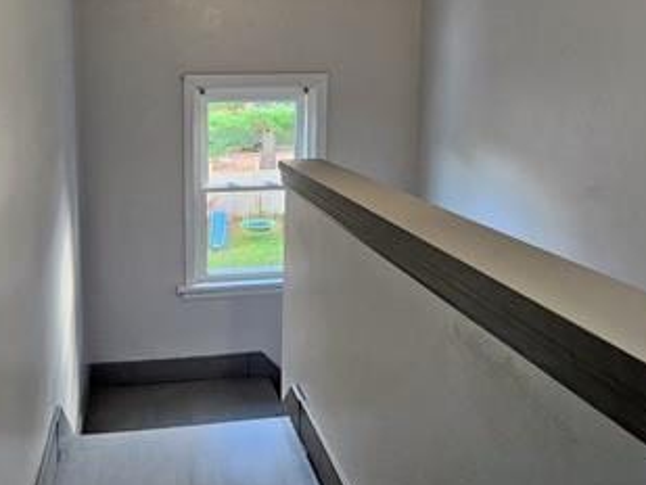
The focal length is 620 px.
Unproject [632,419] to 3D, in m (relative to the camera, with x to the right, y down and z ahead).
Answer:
(0.33, 0.19, 0.78)

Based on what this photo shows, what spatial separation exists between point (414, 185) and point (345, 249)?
243 centimetres

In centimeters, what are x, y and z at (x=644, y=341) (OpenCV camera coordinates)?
(35, 10, 80)

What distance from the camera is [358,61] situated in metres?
3.77

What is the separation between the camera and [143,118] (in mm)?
3435

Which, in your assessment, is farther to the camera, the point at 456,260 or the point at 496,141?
the point at 496,141

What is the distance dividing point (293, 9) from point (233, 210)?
1.29 m

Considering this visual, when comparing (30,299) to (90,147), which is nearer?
(30,299)

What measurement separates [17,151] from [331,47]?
2.48 metres

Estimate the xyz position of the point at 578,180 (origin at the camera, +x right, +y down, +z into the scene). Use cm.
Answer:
(101, -27, 274)

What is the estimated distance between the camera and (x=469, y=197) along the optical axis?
139 inches

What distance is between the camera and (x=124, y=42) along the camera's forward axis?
3282 millimetres

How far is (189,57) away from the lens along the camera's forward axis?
3424 mm

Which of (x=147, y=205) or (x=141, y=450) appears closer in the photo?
(x=141, y=450)

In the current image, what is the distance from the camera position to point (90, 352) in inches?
147

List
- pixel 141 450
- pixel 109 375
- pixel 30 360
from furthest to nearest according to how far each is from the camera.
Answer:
pixel 109 375 > pixel 141 450 > pixel 30 360

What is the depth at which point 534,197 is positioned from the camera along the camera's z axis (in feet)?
9.87

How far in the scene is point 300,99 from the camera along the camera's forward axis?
12.4ft

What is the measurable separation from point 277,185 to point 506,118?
1.43 metres

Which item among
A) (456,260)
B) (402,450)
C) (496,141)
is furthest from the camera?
(496,141)

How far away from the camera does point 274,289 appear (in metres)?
4.05

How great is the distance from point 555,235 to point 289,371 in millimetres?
1306

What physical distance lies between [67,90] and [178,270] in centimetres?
141
